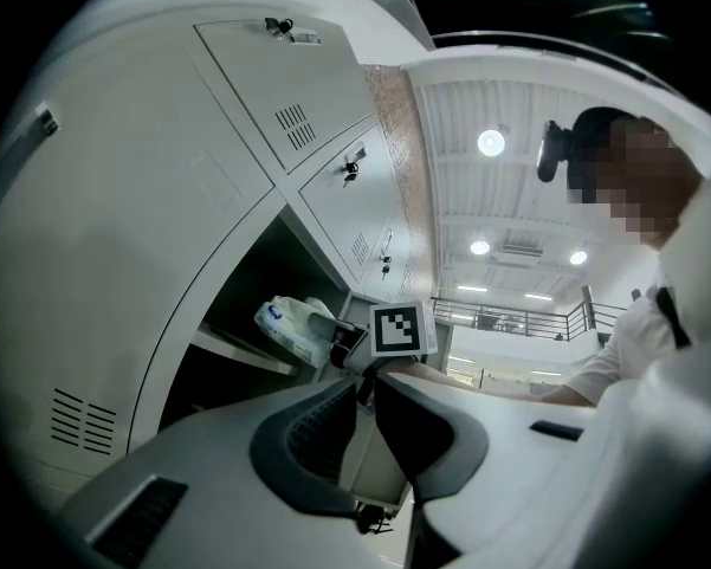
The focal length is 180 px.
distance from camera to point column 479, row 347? Close to 3971 millimetres.
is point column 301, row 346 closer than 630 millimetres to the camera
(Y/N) Y
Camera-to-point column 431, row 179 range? Roughly 3417 millimetres.
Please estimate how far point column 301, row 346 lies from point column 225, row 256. I get 163 millimetres.
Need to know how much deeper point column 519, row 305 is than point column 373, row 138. 4006 millimetres farther.
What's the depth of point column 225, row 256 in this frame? Close to 182 millimetres.
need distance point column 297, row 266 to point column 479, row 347 Looks like 5216 millimetres.
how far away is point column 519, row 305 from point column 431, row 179 ~4806 millimetres
